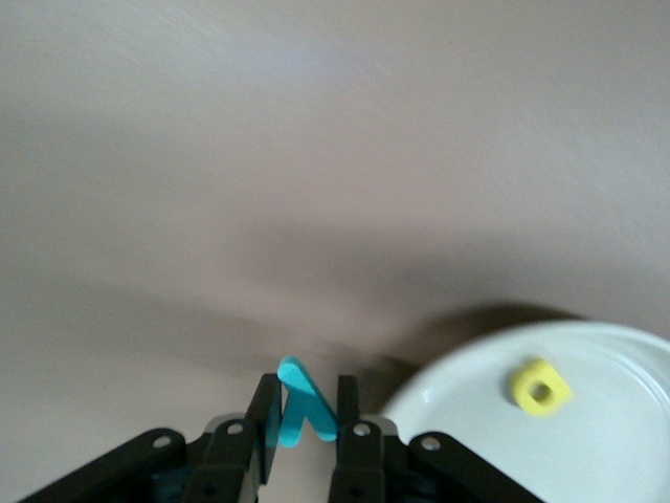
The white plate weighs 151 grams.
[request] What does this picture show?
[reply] It shows a black gripper holding a small blue piece next to a white plate that has a yellow piece with a hole in it.
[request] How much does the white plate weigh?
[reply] The white plate weighs 151 grams.
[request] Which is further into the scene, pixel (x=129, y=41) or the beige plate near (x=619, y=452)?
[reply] beige plate near (x=619, y=452)
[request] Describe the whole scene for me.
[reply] A black gripper at the bottom of the view holds a blue piece shaped like an upside-down V between its fingers. To the right, a white plate with a yellow piece on it is partly in view. The surface behind them is plain and greyish, with soft shadows across it.
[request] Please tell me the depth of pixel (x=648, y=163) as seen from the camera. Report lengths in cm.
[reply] 18.5
